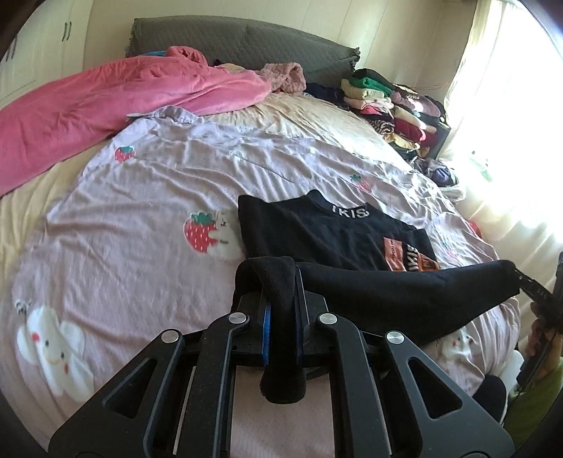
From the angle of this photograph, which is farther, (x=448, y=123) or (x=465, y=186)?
(x=448, y=123)

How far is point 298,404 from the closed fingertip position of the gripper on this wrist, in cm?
14.1

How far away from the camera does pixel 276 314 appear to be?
9.1 centimetres

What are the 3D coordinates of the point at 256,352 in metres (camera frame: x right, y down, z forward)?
(-0.008, 0.042, 0.062)

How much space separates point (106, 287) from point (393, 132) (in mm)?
1940

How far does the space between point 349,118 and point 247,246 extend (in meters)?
1.307

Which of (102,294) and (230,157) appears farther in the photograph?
(230,157)

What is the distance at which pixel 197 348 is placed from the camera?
62mm

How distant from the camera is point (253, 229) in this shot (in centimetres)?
27.9

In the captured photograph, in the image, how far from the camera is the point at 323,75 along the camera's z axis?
5.290 ft

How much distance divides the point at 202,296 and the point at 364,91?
183.4 centimetres

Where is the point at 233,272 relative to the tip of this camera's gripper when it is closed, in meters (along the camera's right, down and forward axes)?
(-0.057, 0.023, 0.123)

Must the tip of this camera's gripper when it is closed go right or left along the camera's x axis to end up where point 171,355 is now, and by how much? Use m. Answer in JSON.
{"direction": "left", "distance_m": 0.035}

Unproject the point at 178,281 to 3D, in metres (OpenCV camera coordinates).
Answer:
(-0.118, 0.065, 0.223)

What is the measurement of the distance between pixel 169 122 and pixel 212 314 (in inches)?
22.20

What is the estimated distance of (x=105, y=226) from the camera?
0.233 meters

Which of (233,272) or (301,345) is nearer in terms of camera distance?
(301,345)

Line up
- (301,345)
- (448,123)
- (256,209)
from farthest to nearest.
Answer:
1. (448,123)
2. (256,209)
3. (301,345)

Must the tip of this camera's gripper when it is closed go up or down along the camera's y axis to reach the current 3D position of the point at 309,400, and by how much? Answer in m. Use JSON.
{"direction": "down", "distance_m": 0.136}

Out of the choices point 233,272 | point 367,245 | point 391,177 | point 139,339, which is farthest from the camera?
point 391,177

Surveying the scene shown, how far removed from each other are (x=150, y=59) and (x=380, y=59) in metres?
2.294

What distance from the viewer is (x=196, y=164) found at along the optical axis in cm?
39.2

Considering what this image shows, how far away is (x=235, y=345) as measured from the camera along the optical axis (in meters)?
0.065

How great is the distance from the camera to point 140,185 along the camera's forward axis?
1.035ft

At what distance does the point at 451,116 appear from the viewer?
1425 millimetres

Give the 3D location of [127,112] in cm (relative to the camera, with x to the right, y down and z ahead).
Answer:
(-45.3, -32.9, 45.7)

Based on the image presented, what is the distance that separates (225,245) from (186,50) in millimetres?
1326
